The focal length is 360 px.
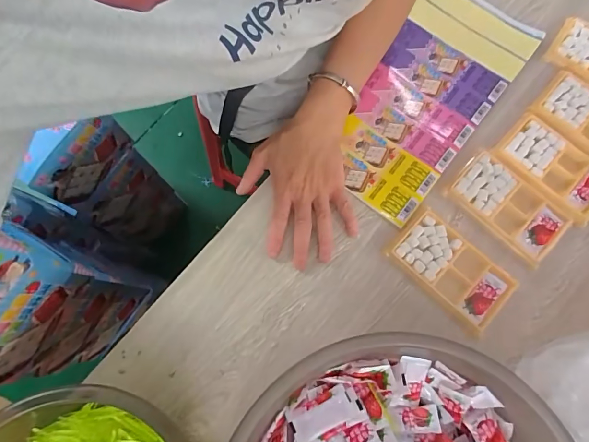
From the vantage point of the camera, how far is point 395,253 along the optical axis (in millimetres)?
391

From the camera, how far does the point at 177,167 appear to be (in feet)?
3.85

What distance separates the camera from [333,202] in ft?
1.35

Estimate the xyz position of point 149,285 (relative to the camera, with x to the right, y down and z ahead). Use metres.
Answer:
(-0.309, 0.139, 0.786)

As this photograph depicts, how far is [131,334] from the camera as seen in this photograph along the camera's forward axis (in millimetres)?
384

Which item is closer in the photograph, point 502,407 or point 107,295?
point 502,407

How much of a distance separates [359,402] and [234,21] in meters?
0.33

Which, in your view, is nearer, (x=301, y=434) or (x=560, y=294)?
(x=301, y=434)

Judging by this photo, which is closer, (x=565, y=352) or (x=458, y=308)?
(x=565, y=352)

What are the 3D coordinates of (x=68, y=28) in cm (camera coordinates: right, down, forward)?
(-10.6, -9.1, 17.7)

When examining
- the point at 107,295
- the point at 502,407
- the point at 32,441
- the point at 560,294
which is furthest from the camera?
the point at 107,295

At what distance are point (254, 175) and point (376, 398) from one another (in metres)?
0.27

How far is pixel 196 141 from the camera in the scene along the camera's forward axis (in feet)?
3.93

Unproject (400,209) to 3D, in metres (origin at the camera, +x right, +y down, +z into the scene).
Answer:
(0.125, -0.014, 0.415)

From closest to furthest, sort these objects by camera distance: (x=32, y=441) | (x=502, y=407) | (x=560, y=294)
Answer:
1. (x=502, y=407)
2. (x=32, y=441)
3. (x=560, y=294)

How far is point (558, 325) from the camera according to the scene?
14.82 inches

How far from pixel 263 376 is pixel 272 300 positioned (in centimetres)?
7.8

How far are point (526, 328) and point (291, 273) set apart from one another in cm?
26.6

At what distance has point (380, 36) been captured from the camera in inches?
15.39

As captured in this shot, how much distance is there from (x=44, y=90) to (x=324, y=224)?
0.883ft

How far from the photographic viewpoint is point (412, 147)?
43.6cm

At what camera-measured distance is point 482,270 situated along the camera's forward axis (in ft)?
1.27

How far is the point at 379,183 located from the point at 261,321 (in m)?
0.21
